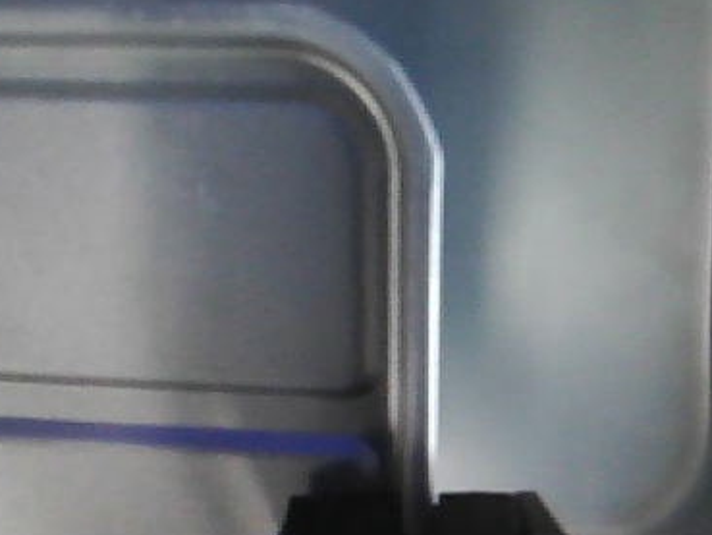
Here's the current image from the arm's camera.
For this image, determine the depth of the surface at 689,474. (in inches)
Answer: Close to 8.9 inches.
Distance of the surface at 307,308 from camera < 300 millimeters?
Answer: yes
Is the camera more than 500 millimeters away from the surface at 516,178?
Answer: no
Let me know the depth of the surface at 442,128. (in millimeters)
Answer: Estimated at 230 millimeters.
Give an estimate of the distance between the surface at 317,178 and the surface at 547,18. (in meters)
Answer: Looks like 0.127 meters.
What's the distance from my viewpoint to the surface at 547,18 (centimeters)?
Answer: Estimated at 22.6 centimeters.
